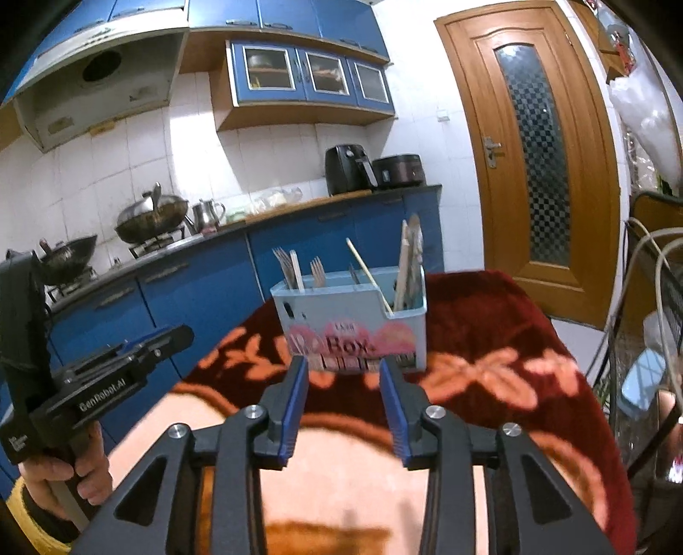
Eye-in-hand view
Depth ordering question: point [403, 248] in front of point [422, 205] relative to the camera? Return a boolean.
True
Depth to point [435, 301], please. Measure in millimetres.
456
Tell which is farther away: point [287, 134] or point [336, 104].
point [287, 134]
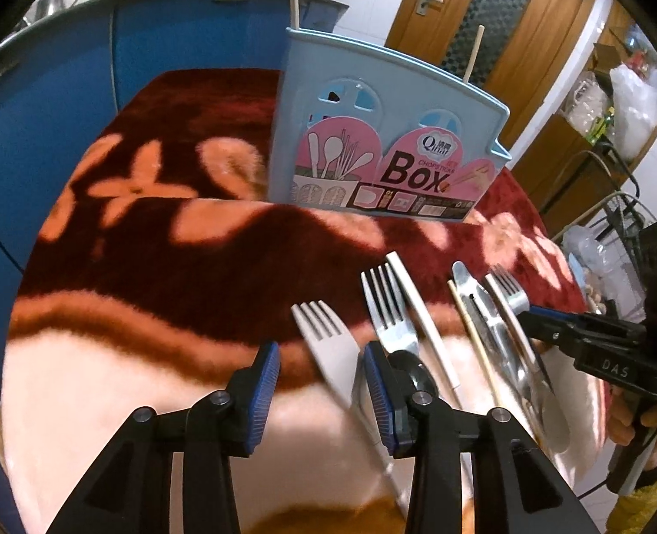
Depth ordering question: point [409, 282] in front of point [134, 392] relative to the camera? Return a boolean.
False
Depth to point [330, 203], please. Measure in millimetres.
184
Tell which is farther away: point [360, 392] or point [240, 414].
point [360, 392]
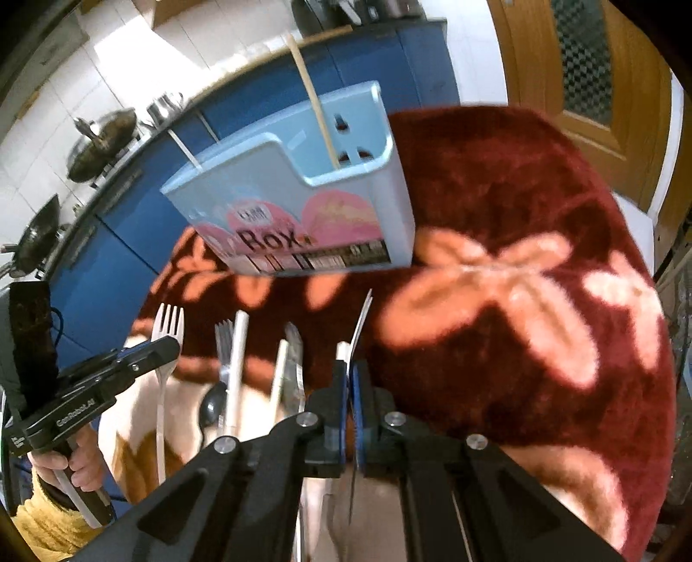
Depth ordering question: point [305, 207] in front of point [173, 402] relative to the camera? Return a boolean.
True
Depth to point [258, 232], please. Measure in millimetres.
183
Tell which is farther away: point [448, 375] or point [304, 266].
point [304, 266]
